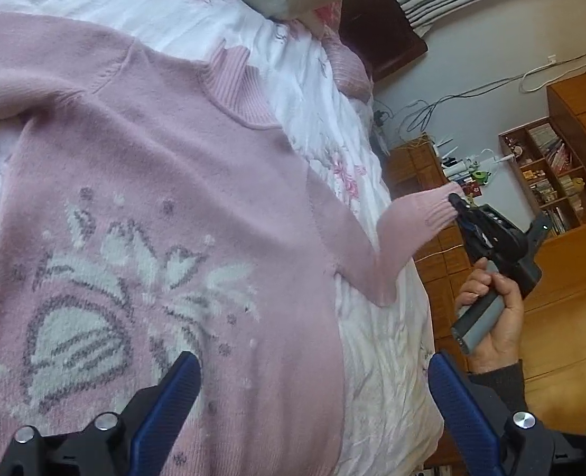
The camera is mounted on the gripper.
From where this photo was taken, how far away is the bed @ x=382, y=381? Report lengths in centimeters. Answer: 53.3 cm
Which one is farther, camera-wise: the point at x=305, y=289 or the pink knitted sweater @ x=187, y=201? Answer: the point at x=305, y=289
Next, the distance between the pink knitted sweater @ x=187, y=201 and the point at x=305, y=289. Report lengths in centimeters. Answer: 19.8 cm
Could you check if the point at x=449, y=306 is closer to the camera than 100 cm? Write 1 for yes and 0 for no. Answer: 0
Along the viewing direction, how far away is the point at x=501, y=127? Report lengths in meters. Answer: 2.342 m
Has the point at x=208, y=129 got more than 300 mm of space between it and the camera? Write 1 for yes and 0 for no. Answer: 1
